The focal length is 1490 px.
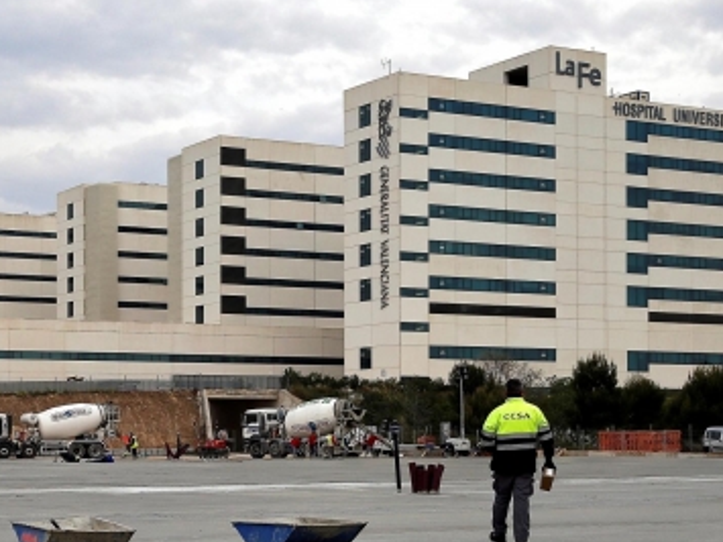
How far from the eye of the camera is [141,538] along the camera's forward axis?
71.8 feet

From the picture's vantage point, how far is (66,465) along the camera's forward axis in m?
66.7

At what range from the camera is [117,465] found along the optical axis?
68176 mm

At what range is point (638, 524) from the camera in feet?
82.0

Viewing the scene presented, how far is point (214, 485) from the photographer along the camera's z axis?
41.1 m

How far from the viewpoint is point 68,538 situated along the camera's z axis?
16.8 metres

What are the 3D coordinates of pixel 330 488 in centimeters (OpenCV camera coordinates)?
(-81, 572, 3922)

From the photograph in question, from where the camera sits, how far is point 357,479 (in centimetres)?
4539

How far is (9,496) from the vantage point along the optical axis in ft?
116

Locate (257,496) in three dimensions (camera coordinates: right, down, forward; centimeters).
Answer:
(-245, 531, 3495)

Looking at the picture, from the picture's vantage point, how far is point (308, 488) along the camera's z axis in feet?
128
